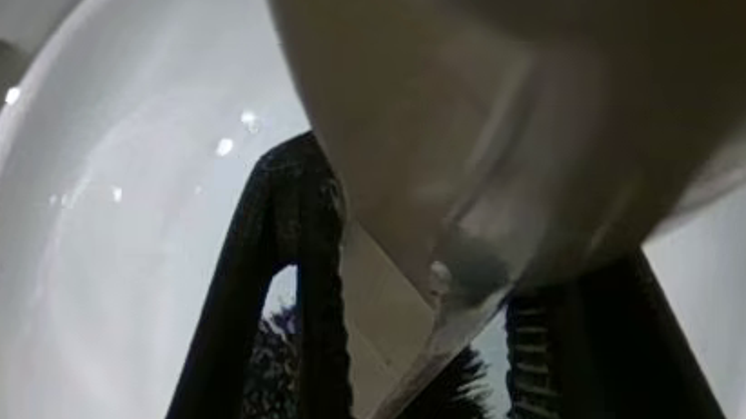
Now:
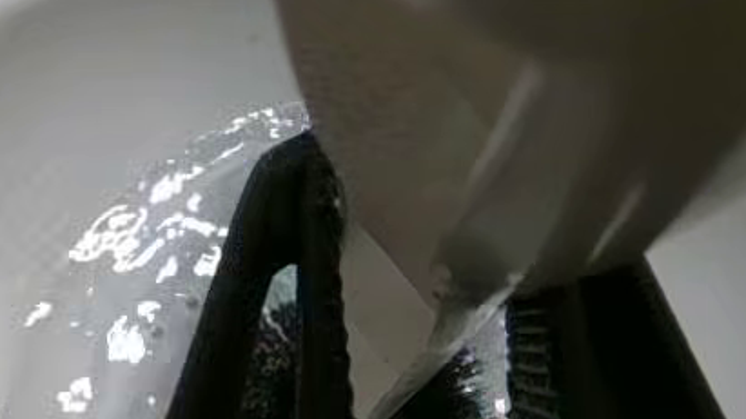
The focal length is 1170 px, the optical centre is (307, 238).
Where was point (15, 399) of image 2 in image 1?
[198, 167]
